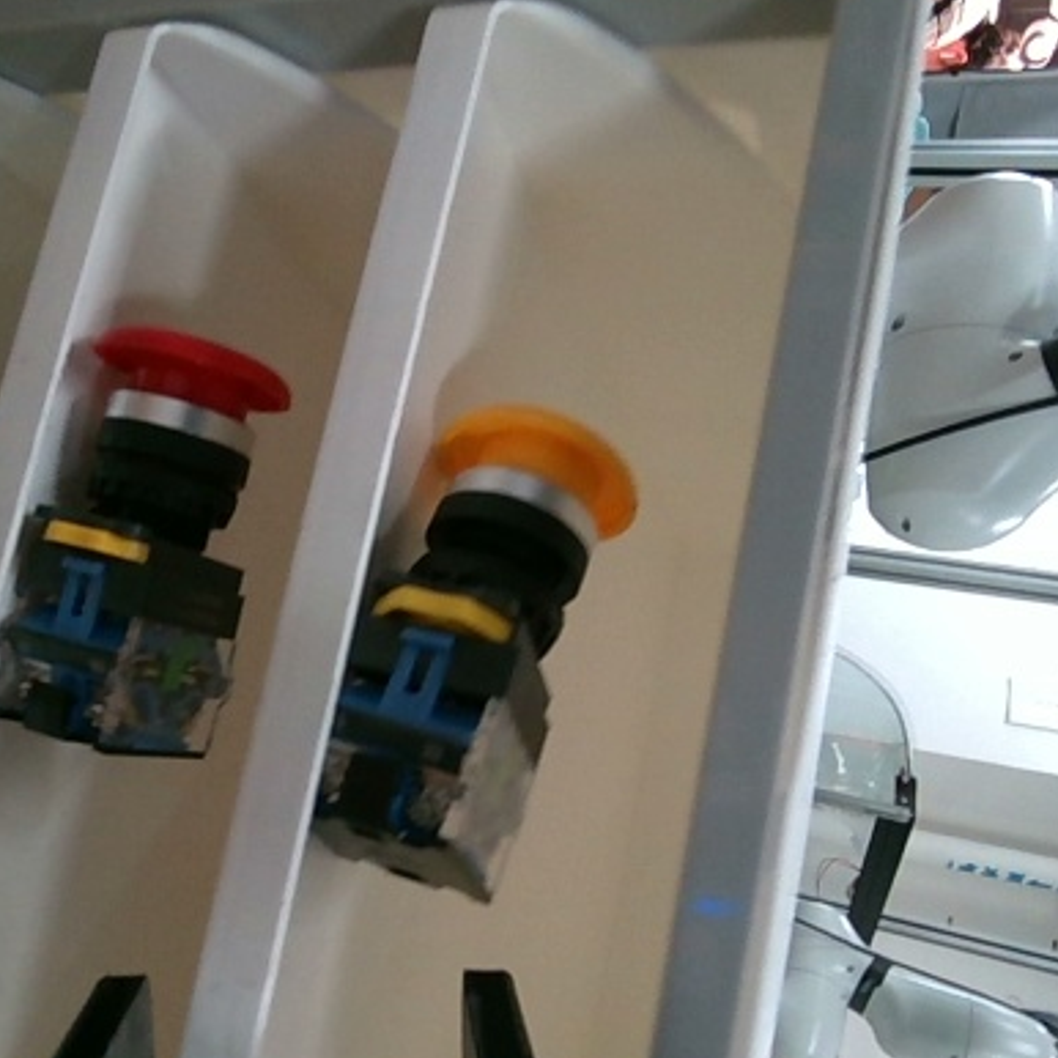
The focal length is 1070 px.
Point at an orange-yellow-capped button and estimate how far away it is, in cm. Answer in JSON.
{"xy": [535, 439], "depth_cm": 17.5}
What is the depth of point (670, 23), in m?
0.17
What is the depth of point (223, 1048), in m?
0.15
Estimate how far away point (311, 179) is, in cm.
22.7
